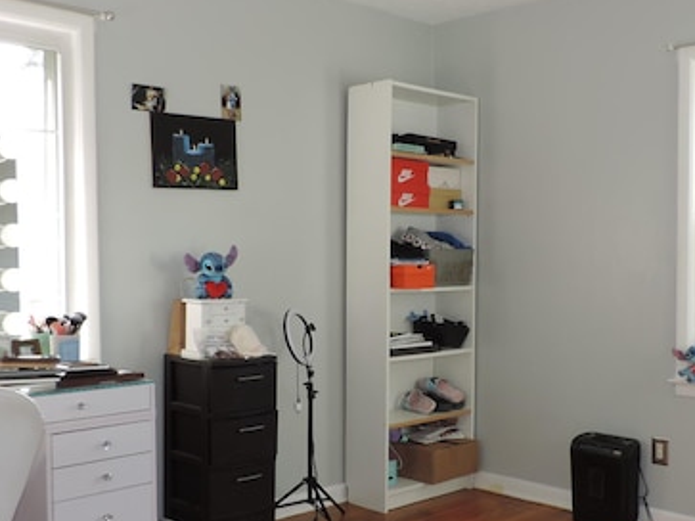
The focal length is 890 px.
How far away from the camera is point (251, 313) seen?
417 centimetres

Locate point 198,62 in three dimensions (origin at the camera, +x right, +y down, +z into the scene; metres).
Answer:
(-0.65, -0.87, 4.00)

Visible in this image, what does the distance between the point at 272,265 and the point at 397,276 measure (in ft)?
2.06

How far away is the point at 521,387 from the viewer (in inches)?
180

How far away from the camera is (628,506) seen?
3.94 meters

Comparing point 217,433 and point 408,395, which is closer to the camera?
point 217,433

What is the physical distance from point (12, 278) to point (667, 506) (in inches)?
118

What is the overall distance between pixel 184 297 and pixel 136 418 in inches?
38.5

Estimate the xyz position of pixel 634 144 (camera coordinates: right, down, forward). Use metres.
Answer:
(1.35, -0.54, 4.13)

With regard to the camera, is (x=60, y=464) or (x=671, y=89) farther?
(x=671, y=89)

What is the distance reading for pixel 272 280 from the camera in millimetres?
4265

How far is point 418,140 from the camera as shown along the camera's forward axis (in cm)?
458

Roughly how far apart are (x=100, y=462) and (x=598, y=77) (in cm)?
289

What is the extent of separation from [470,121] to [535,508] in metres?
2.06

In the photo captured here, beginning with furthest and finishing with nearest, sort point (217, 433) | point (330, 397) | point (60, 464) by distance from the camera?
point (330, 397) → point (217, 433) → point (60, 464)

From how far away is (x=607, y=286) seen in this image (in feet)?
13.9

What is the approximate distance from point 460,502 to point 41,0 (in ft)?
9.86

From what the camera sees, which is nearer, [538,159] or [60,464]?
[60,464]

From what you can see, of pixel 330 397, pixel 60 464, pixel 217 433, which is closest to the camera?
pixel 60 464

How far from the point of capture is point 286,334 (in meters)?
4.25

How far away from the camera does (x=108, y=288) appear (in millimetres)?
3696

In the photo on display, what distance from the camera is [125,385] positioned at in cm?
296

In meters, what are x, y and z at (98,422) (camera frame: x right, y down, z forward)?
(-0.80, 0.52, 2.88)
